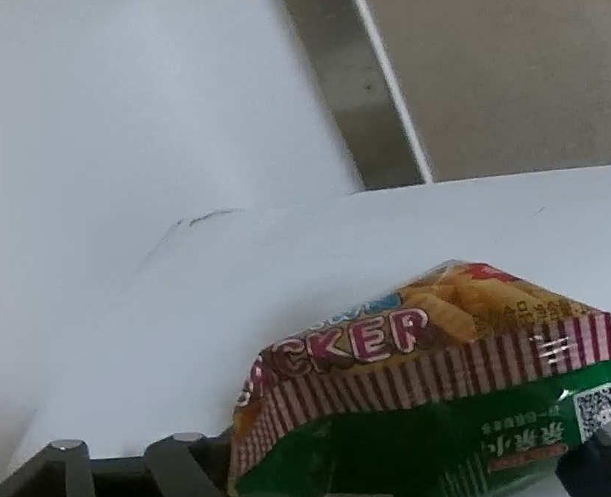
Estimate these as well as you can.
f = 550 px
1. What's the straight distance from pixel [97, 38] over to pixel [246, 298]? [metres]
Close to 0.309 metres.
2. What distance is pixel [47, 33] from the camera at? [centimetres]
Roughly 42.4 centimetres from the viewpoint.
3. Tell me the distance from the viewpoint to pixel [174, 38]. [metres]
Its depth is about 0.480 metres.
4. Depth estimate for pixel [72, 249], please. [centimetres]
About 45.8 centimetres.
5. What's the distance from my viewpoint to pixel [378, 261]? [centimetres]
I'd estimate 29.6 centimetres.
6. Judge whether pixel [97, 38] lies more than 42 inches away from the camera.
No
